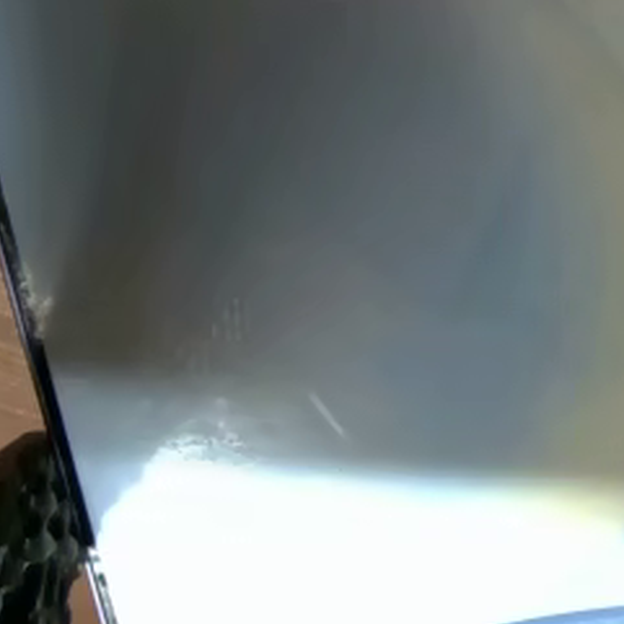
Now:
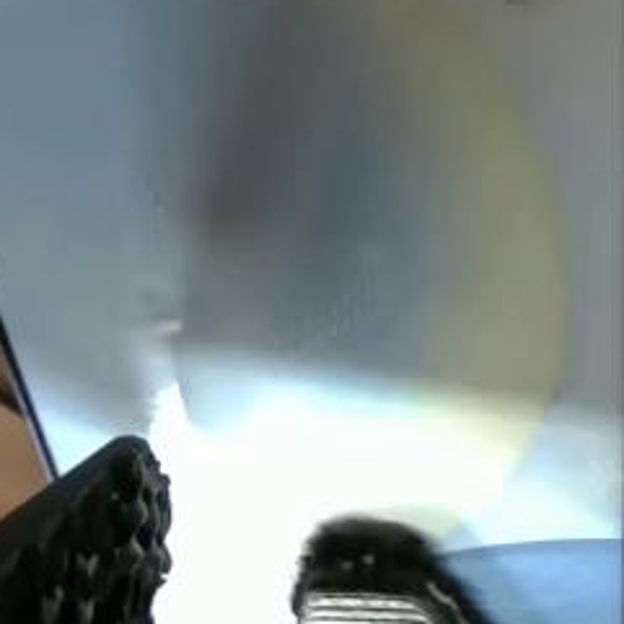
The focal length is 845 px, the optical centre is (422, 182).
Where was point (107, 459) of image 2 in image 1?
on the gripper
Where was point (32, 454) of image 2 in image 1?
hidden
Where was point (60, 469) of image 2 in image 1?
on the gripper
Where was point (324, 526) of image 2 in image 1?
out of view
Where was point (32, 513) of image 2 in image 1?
on the gripper
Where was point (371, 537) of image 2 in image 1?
out of view
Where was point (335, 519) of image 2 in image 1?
out of view
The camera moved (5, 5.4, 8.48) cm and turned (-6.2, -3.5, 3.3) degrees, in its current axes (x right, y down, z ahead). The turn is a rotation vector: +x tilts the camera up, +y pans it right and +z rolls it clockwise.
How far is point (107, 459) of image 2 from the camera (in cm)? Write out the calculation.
In image 1: it moves with the camera, so can't triangulate
Depth by eye ≈ 8.6 cm
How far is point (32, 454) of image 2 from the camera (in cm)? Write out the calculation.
In image 1: hidden, so can't triangulate
Depth by eye ≈ 32.8 cm
